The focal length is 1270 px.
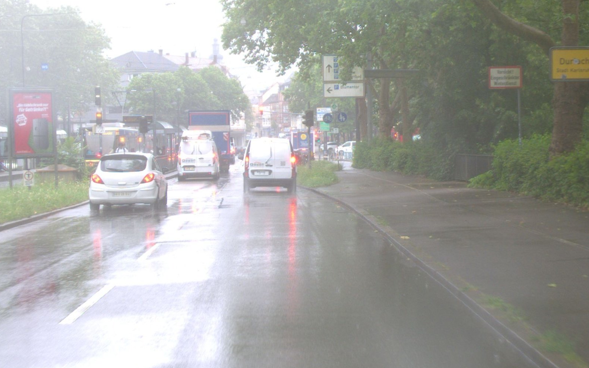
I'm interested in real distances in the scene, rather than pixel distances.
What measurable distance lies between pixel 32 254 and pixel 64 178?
2.92m

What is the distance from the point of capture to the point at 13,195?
30672 millimetres

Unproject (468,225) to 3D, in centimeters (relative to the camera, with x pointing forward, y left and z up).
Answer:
(2235, -306, -73)

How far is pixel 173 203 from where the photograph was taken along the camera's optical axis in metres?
33.3

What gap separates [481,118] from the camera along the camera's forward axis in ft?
145

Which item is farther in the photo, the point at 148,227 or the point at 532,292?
the point at 148,227

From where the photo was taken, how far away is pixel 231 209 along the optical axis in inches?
3088

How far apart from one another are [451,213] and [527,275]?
37.3ft

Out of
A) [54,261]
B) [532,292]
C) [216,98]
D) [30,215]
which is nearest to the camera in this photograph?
[532,292]

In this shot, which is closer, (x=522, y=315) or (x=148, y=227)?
(x=522, y=315)

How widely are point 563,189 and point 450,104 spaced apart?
15.6 metres

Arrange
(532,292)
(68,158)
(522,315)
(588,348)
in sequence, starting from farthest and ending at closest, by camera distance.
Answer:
(68,158) > (532,292) > (522,315) > (588,348)

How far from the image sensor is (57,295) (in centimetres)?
3617

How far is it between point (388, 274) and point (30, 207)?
31610 mm

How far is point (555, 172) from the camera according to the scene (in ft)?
98.1

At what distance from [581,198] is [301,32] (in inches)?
815

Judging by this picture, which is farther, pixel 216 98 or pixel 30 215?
pixel 216 98

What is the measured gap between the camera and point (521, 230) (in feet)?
68.8

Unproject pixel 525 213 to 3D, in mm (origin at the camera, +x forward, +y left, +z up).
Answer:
(24986, -4542, -578)

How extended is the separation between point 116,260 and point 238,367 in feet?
72.4

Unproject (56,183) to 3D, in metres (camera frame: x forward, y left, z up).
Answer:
(37.73, 7.04, 0.02)

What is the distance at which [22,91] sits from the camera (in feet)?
116

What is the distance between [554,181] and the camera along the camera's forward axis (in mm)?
30469
